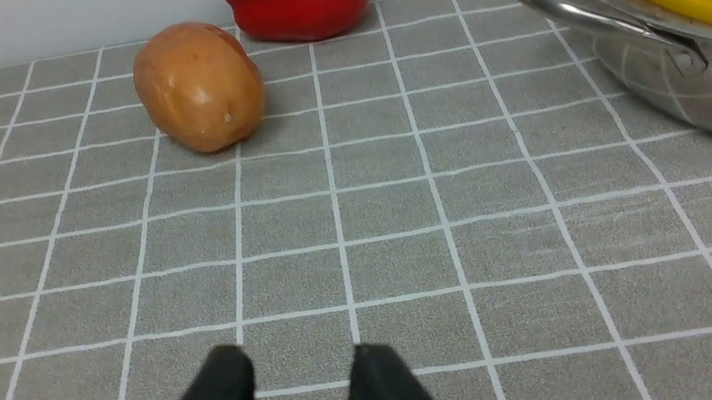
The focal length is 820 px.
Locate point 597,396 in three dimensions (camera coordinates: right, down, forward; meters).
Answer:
(0.080, 0.066, 0.284)

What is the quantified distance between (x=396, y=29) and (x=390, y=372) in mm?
411

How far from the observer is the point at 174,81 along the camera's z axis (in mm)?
390

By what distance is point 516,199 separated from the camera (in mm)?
366

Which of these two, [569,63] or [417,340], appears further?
[569,63]

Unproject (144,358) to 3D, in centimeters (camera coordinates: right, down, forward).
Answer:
(-8.3, 6.2, 31.7)

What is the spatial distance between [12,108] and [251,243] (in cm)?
21.5

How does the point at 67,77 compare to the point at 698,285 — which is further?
the point at 67,77

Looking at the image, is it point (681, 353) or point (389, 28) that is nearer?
point (681, 353)

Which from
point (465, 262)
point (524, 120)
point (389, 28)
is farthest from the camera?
point (389, 28)

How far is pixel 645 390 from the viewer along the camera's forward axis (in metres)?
0.28

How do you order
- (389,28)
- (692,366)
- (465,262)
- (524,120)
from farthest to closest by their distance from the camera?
(389,28), (524,120), (465,262), (692,366)

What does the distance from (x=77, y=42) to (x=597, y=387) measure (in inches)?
15.72

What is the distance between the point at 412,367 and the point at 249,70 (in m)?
0.18

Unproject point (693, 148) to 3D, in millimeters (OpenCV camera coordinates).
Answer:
(148, -23, 378)

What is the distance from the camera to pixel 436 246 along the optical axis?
1.143ft

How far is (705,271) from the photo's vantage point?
322 millimetres

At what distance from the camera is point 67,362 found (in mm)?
321

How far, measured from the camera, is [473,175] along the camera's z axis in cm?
38.2

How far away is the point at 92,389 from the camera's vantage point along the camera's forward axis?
1.013 feet

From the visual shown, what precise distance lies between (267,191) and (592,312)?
0.16m

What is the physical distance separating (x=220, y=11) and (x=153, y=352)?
28.6 centimetres

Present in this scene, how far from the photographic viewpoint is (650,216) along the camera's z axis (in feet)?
1.14
